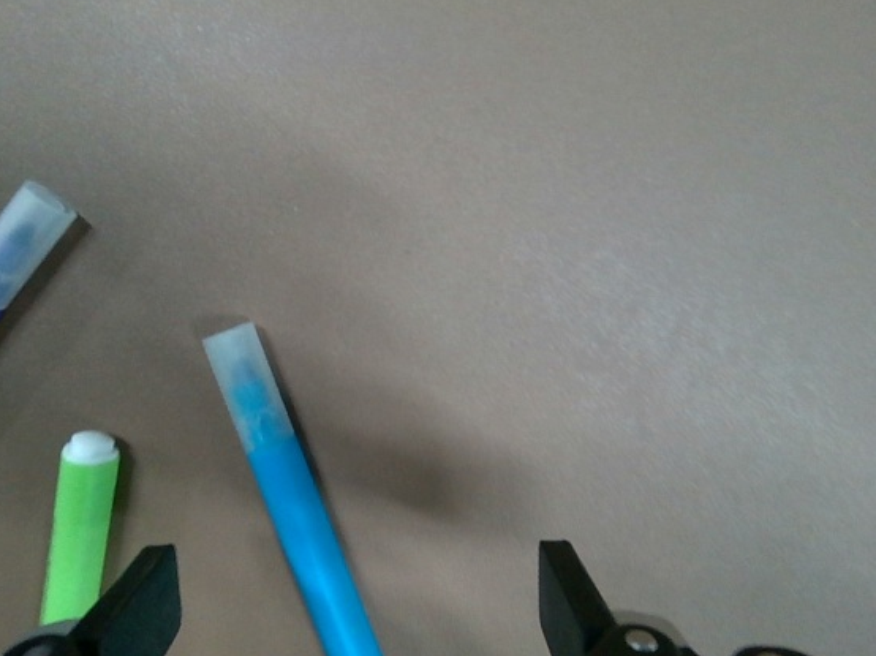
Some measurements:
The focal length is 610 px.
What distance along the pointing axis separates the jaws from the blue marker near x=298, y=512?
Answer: 0.011 meters
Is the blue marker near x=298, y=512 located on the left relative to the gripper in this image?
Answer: yes
